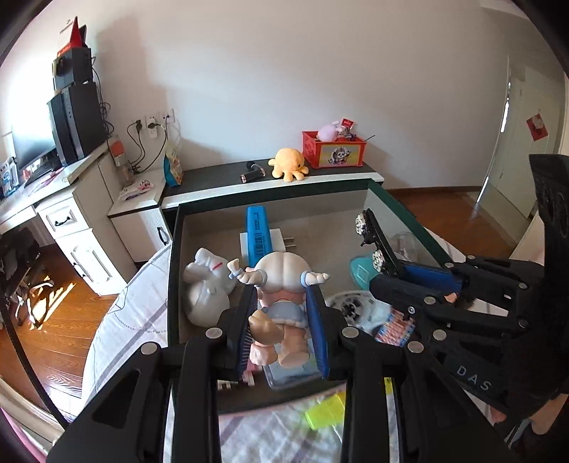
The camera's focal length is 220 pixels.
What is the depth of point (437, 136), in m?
1.43
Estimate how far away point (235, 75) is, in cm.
92.1
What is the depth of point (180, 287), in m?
0.18
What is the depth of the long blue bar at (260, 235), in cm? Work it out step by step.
True span ≈ 2.5 cm
Edge pixels: (247, 236), (270, 235)
Span in the image = √((270 − 247)² + (236 − 235)²) = 23 px
Distance = focal length × true span / span in the image = 220 × 2.5 / 23 = 23.9 cm
